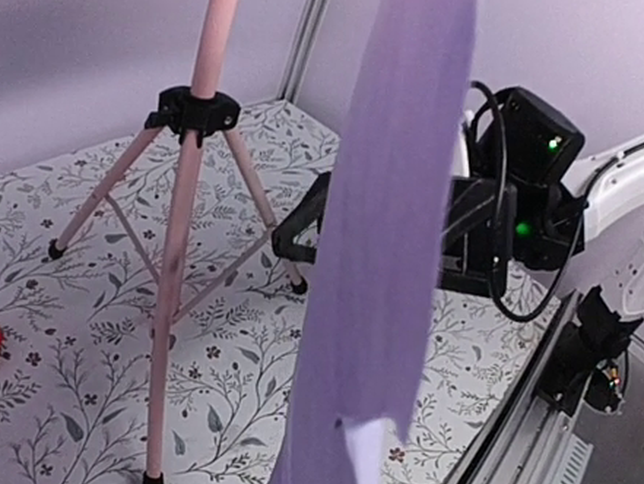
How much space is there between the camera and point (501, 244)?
27.4cm

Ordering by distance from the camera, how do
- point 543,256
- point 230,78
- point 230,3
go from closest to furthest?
point 230,3 < point 543,256 < point 230,78

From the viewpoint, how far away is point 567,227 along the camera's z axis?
378 mm

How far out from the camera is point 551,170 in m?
0.338

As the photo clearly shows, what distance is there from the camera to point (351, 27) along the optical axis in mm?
949

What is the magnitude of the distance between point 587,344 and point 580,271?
25.2 cm

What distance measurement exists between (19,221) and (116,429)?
32.6cm

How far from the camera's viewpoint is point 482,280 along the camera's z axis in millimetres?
274

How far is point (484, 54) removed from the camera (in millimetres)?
803

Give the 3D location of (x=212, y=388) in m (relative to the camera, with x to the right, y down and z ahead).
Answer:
(-0.116, 0.150, 0.495)

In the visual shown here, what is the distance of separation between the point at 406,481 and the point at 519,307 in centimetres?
39.0

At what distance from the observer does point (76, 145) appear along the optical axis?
731 mm

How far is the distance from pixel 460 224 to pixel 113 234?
0.499 meters

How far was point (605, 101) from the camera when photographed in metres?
0.697

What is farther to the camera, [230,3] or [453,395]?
[453,395]

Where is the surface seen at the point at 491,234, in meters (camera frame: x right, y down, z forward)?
(0.095, -0.005, 0.268)

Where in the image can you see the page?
(396, 179)

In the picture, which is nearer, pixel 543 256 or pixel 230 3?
pixel 230 3
